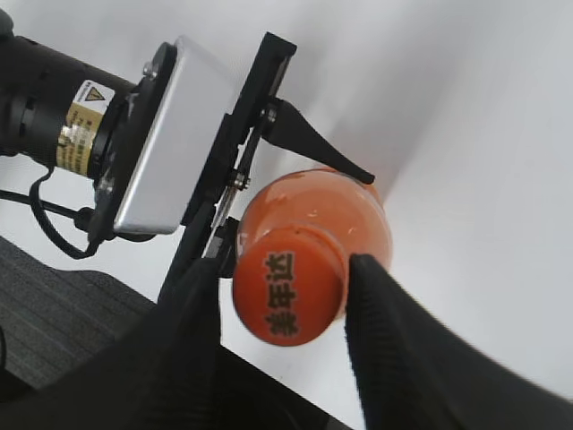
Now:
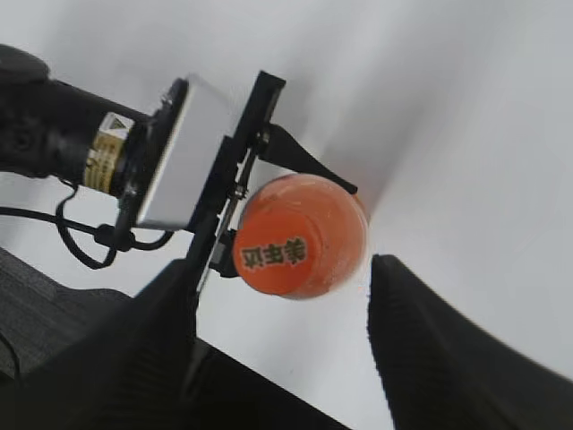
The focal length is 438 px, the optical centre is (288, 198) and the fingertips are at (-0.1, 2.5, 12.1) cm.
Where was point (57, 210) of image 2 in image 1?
[31, 192]
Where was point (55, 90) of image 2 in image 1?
[20, 49]
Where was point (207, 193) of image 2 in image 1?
[203, 182]
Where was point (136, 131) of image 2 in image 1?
[117, 105]
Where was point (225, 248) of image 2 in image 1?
[222, 242]
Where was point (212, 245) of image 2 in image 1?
[207, 238]
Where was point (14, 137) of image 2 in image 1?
out of view
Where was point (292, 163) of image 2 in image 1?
[301, 147]
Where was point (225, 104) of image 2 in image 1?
[222, 75]
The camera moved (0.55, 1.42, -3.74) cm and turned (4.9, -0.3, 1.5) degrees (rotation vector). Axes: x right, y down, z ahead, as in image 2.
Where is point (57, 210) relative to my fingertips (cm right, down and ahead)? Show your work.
Same point in image 1: (31, 192)
Lens distortion: small
Corrected for the turn = (31, 192) rotated by (-4.9, 0.3, -1.5) degrees = (34, 236)
Parallax in y = 236 - 210 = 26 px
Pixels from centre = 236 - 198 = 38 px
Depth = (focal length * move down - pixels from centre * move ahead) / parallax = (438 * 1.42 - 38 * (-3.74)) / 26 = (621.96 - (-142.12)) / 26 = 764.08 / 26 = 29.4 cm
Right of the camera ≈ -15.3 cm
Down from the camera ≈ 0.8 cm
From the fingertips = (right, down, depth) - fingertips = (-15.3, 0.8, 29.4) - (-0.1, 2.5, 12.1) = (-15.2, -1.7, 17.3) cm
Would closing now pinch that exact spot? no
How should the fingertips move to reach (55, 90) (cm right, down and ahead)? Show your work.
Same point in image 1: (20, 49)
Lens distortion: small
Corrected for the turn = (20, 49) rotated by (-4.9, 0.3, -1.5) degrees = (26, 97)
Parallax in x = 26 - 55 = -29 px
Pixels from centre = 26 - 288 = -262 px
Depth = (focal length * move right - pixels from centre * move ahead) / parallax = (438 * 0.55 - (-262) * (-3.74)) / (-29) = (240.9 - 979.88) / (-29) = -738.98 / (-29) = 25.5 cm
Right of the camera ≈ -13.4 cm
Down from the camera ≈ -6.2 cm
From the fingertips = (right, down, depth) - fingertips = (-13.4, -6.2, 25.5) - (-0.1, 2.5, 12.1) = (-13.3, -8.7, 13.4) cm
Would closing now pinch that exact spot? no
